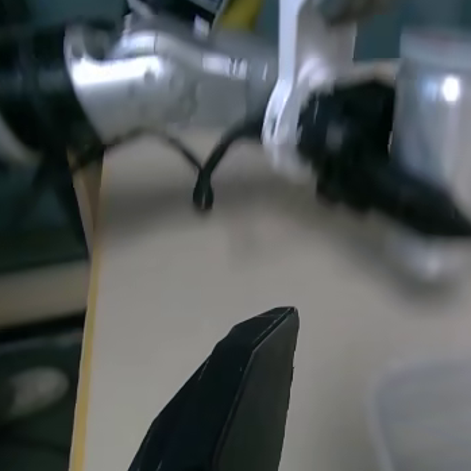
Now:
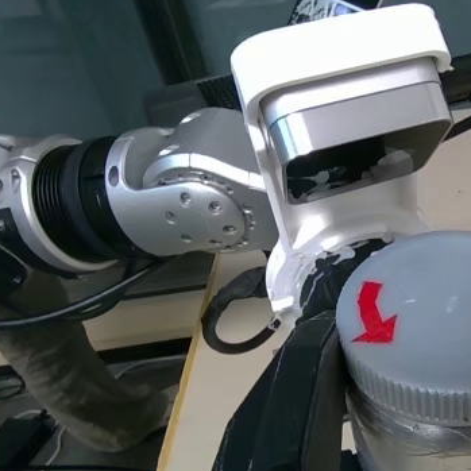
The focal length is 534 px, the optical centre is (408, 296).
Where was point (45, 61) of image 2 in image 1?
out of view
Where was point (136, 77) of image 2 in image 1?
out of view
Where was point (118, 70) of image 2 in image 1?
out of view
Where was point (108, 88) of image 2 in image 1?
out of view
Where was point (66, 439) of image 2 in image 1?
out of view
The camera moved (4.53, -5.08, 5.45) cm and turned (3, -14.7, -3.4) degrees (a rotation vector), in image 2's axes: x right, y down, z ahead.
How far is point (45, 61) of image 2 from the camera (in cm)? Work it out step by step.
In image 1: out of view, so can't triangulate
Estimated depth ≈ 114.7 cm
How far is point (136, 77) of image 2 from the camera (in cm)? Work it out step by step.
In image 1: out of view, so can't triangulate
Estimated depth ≈ 118.2 cm
